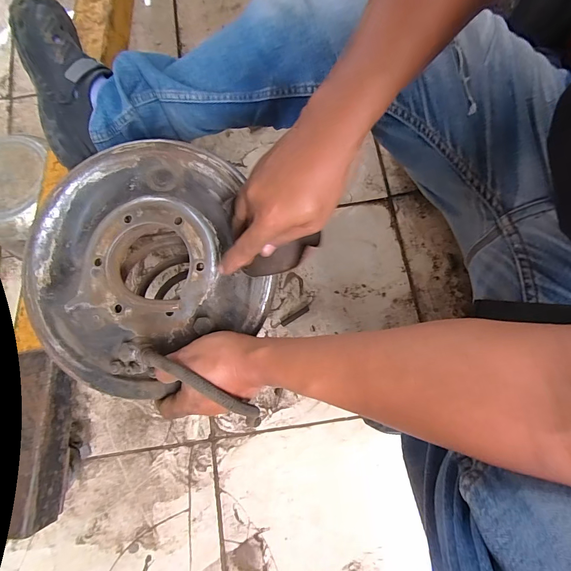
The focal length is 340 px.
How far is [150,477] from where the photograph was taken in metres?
0.577

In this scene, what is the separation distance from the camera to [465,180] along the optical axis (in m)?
0.337

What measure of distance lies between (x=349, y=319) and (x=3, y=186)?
647mm

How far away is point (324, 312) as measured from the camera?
2.105 ft

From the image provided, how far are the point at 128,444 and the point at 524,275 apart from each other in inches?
24.86

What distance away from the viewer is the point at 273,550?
0.549 meters

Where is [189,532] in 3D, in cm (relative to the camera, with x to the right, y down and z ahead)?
(-15.7, 40.4, 55.6)

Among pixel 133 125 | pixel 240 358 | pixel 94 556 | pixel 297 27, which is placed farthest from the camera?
pixel 94 556

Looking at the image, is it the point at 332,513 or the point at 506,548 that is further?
the point at 332,513

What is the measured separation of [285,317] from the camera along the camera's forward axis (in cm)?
63.9

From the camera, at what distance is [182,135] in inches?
19.48

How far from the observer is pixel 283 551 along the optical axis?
0.545 meters

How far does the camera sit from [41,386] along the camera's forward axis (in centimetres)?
46.2

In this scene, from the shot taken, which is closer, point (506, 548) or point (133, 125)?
point (506, 548)

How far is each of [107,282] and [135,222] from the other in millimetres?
70

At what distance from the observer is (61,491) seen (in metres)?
0.479

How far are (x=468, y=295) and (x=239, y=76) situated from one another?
53.2cm

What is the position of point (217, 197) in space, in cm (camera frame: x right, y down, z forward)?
(-7.6, -9.8, 37.9)

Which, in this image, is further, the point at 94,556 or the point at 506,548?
the point at 94,556

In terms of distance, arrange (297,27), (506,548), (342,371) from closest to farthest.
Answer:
(506,548) → (342,371) → (297,27)

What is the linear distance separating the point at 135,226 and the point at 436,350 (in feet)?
1.039

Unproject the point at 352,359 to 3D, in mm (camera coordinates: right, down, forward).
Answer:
(47, 52, 240)

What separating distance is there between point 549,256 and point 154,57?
1.689 ft
